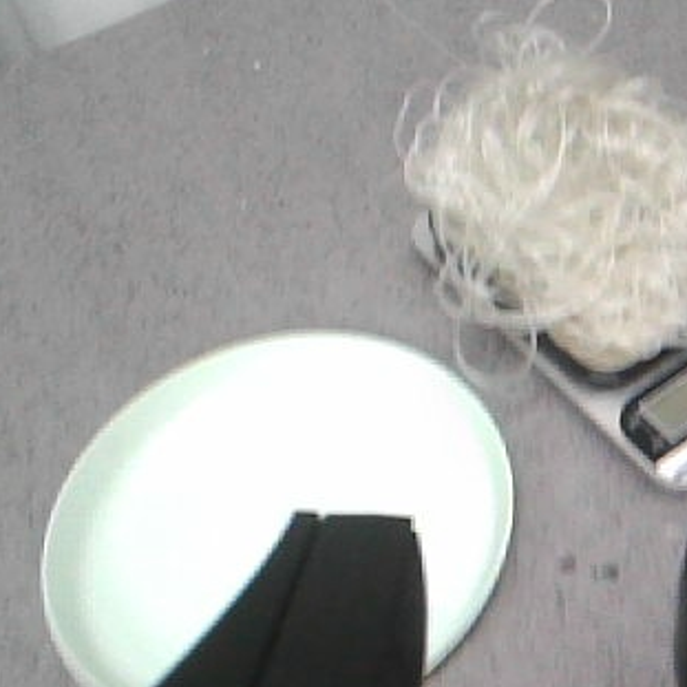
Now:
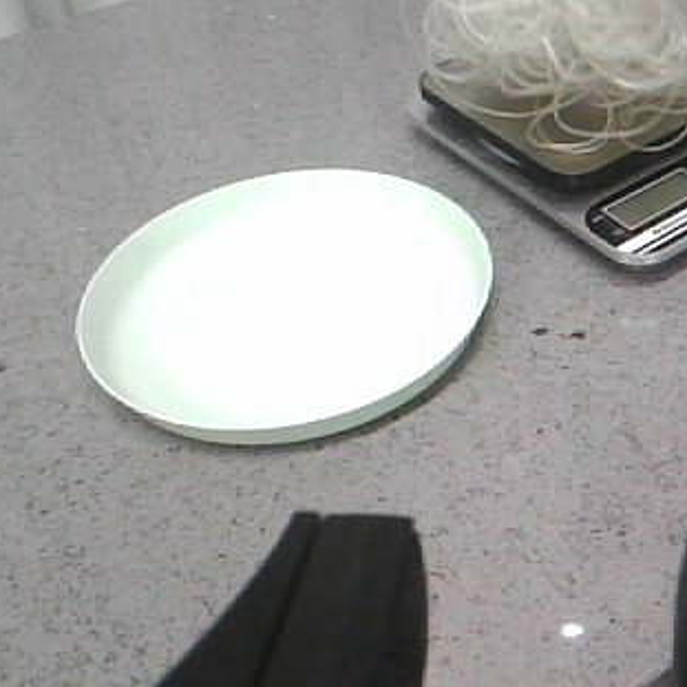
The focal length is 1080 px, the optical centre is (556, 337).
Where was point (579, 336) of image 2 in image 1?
[613, 575]
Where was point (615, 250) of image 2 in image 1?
[655, 471]
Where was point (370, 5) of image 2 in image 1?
[370, 48]
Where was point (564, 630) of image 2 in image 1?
out of view
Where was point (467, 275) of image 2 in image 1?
[484, 496]
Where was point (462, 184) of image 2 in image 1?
[478, 336]
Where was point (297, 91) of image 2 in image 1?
[288, 183]
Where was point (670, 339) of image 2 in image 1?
out of view
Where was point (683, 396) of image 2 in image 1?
out of view
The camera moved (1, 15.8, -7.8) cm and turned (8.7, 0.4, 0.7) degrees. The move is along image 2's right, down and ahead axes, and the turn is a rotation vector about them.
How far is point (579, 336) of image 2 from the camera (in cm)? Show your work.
Same point in image 1: (613, 575)
Lens distortion: small
With the camera's turn undone = (613, 575) rotated by (-8.7, -0.4, -0.7) degrees = (612, 753)
Shift in y = 753 - 336 = 417 px
Pixels from centre = 753 - 337 = 416 px
Depth = (focal length × move down - pixels from centre × move ahead) / shift = (1080 × 15.8 - 416 × (-7.8)) / 417 = (17064 - (-3244.8)) / 417 = 20308.8 / 417 = 48.7 cm
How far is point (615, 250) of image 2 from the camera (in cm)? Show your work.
Same point in image 1: (655, 471)
Lens distortion: small
With the camera's turn undone = (655, 471) rotated by (-8.7, -0.4, -0.7) degrees = (653, 641)
Shift in y = 641 - 250 = 391 px
Pixels from centre = 641 - 337 = 304 px
Depth = (focal length × move down - pixels from centre × move ahead) / shift = (1080 × 15.8 - 304 × (-7.8)) / 391 = (17064 - (-2371.2)) / 391 = 19435.2 / 391 = 49.7 cm
